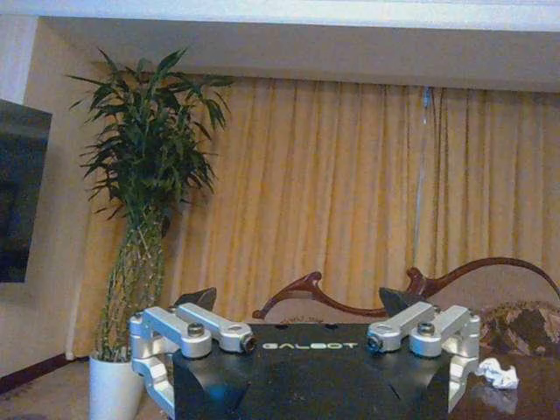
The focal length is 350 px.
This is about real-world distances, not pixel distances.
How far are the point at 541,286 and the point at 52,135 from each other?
309.5 cm

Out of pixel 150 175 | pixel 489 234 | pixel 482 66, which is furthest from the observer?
pixel 489 234

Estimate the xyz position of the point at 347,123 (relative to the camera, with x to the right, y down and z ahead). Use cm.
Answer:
(50.7, -69.1, 261.8)

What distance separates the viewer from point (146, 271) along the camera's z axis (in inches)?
78.79

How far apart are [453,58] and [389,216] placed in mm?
1090

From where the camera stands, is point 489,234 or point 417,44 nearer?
point 417,44

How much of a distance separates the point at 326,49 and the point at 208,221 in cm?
145.3

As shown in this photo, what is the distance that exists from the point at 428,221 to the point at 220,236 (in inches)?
60.26

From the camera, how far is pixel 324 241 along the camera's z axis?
99.57 inches

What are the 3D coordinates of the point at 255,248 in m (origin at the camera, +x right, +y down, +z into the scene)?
(-0.188, 0.257, 2.571)

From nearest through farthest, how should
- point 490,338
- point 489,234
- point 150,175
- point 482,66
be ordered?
point 490,338
point 150,175
point 482,66
point 489,234

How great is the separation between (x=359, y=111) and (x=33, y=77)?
7.122 feet

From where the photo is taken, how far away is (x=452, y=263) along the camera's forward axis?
2433mm

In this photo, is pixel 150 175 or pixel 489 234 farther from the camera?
pixel 489 234

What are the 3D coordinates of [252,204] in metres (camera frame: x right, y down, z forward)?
(-0.217, -0.077, 2.608)

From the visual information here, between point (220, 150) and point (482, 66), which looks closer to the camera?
point (482, 66)

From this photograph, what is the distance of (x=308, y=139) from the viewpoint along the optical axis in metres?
2.630

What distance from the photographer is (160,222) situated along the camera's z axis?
2.081 metres

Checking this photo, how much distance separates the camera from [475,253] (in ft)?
7.989

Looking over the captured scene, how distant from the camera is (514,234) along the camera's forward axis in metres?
2.442

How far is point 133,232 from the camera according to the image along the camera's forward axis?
1907mm

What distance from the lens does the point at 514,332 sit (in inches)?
63.08

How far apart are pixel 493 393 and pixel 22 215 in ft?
7.021
